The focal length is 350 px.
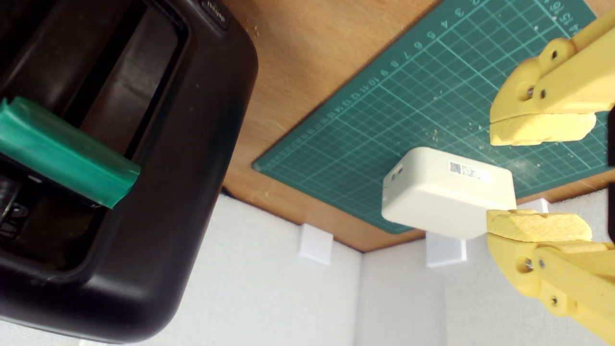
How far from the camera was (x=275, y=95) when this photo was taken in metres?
0.42

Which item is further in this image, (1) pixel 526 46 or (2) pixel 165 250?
(1) pixel 526 46

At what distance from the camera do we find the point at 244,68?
0.990 feet

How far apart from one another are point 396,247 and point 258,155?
1.176ft

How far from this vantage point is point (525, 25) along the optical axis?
0.29 metres

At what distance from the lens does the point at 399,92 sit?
379 millimetres

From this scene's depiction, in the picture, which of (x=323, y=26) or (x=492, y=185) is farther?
(x=492, y=185)

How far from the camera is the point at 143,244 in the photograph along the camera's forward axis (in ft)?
0.69

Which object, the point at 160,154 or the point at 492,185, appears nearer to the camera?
the point at 160,154

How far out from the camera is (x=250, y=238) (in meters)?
0.66

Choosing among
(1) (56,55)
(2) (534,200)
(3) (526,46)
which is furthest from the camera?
(2) (534,200)

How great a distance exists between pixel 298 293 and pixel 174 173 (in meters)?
0.51

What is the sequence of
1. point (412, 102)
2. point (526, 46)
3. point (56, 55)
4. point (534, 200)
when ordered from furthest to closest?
point (534, 200) → point (412, 102) → point (526, 46) → point (56, 55)

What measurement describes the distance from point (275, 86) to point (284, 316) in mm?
429

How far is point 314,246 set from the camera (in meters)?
0.72

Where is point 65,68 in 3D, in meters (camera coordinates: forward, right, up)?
(0.188, -0.121, 0.058)

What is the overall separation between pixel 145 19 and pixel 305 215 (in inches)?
19.80

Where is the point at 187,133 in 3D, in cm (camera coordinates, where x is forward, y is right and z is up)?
(24.2, -7.4, 3.1)

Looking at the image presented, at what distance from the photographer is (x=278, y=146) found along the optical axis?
1.654 feet

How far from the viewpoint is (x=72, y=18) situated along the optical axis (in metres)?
0.19

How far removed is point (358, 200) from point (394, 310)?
23.2cm

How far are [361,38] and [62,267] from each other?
291 millimetres

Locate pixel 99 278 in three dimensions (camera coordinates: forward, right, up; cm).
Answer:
(19.3, -10.5, -5.2)
